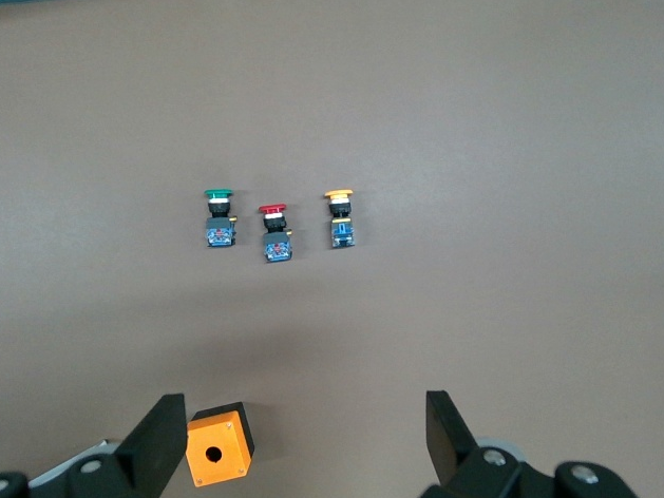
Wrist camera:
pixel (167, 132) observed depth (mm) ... 580
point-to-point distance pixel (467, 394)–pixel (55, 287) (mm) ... 625
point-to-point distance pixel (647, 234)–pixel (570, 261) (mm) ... 118
